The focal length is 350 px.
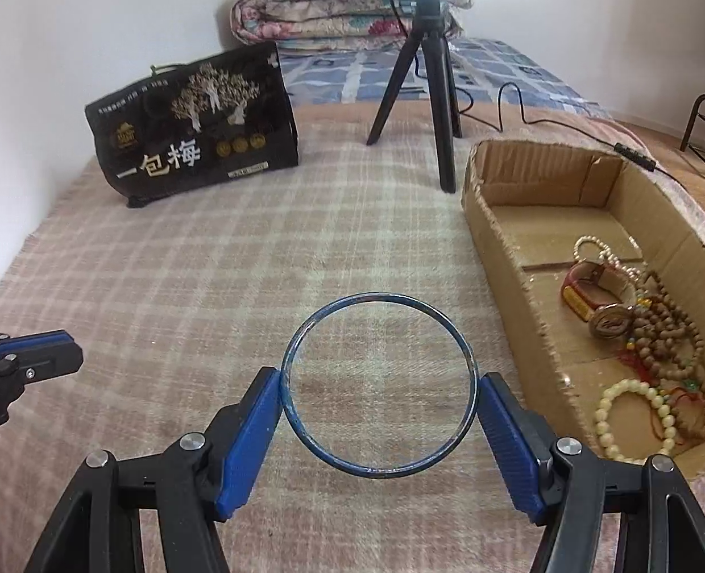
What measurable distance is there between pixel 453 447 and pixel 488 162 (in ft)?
0.765

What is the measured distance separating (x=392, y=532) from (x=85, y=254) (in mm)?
396

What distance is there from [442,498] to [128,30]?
0.908m

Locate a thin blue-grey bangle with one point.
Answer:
[378,466]

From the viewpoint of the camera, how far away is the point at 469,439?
165 millimetres

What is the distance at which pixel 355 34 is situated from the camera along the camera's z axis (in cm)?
88.6

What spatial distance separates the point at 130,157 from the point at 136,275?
155 millimetres

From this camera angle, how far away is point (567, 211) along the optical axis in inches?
10.81

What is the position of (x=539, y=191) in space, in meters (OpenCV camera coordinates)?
(0.167, -0.085, 0.274)

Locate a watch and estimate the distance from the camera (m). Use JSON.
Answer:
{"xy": [598, 287], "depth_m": 0.215}

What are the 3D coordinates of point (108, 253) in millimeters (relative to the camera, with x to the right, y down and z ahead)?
(-261, -33, 306)

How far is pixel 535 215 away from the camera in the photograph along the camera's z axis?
0.891 ft

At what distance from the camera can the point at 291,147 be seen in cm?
36.0

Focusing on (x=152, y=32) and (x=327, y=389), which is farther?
(x=152, y=32)

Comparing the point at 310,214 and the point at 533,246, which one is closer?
the point at 533,246

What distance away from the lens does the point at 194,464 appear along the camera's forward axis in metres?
0.065

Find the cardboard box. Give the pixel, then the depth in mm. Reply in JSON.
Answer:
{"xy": [510, 285], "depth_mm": 172}

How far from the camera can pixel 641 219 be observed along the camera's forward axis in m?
0.227

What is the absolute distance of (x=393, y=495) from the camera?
0.151m

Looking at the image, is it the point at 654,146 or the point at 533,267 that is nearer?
the point at 533,267
